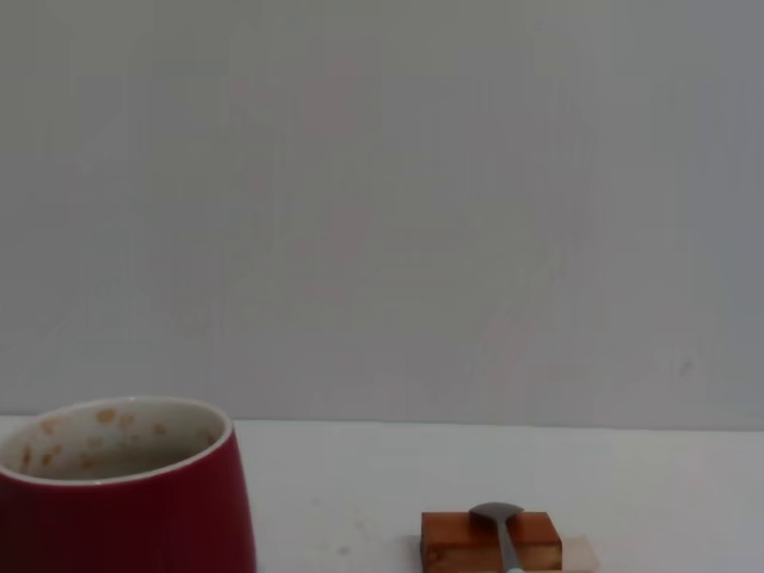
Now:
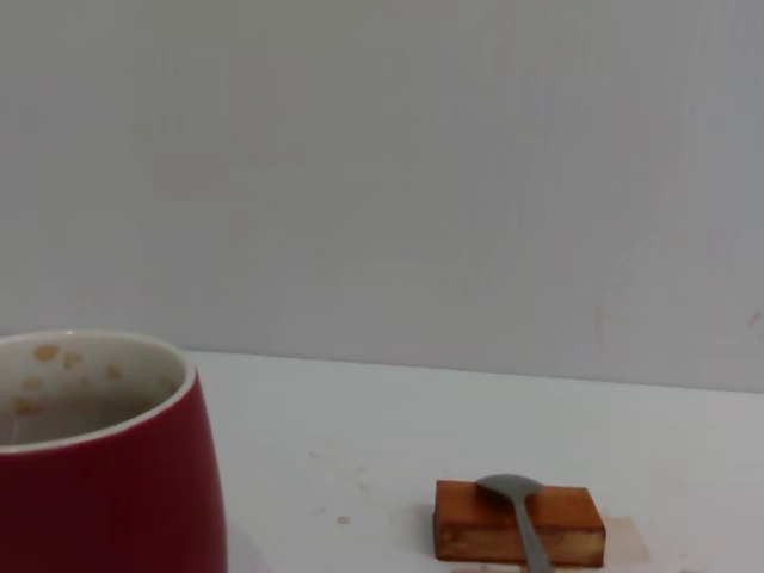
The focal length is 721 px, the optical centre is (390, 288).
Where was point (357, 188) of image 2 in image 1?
[339, 265]
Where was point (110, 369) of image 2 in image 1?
[157, 427]
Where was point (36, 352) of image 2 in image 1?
[98, 416]
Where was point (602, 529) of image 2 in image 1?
[558, 543]
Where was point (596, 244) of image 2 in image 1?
[545, 305]
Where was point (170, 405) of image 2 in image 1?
[219, 448]
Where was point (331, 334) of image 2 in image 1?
[319, 395]
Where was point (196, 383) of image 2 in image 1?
[232, 434]
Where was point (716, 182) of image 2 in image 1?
[641, 250]
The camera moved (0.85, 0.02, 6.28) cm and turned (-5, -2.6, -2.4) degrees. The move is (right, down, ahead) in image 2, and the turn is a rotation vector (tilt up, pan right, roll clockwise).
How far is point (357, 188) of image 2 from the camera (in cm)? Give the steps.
Match in image 1: (339, 265)
Lens distortion: small
Corrected for the turn = (339, 265) rotated by (5, 2.6, 2.4) degrees = (374, 200)
Disparity in x = 374 − 357 = 17 px
Pixels from centre = 374 − 390 = -16 px
Depth = (focal length × move right − pixels from centre × move ahead) / disparity = (721 × 0.85 − (-16) × 6.28) / 17 = (612.85 − (-100.48)) / 17 = 713.33 / 17 = 42.0 cm
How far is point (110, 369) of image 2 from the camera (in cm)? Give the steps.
Match in image 1: (157, 427)
Lens distortion: small
Corrected for the turn = (157, 427) rotated by (5, 2.6, 2.4) degrees = (191, 352)
Disparity in x = 191 − 110 = 81 px
Pixels from centre = 191 − 390 = -199 px
Depth = (focal length × move right − pixels from centre × move ahead) / disparity = (721 × 0.85 − (-199) × 6.28) / 81 = (612.85 − (-1249.72)) / 81 = 1862.57 / 81 = 23.0 cm
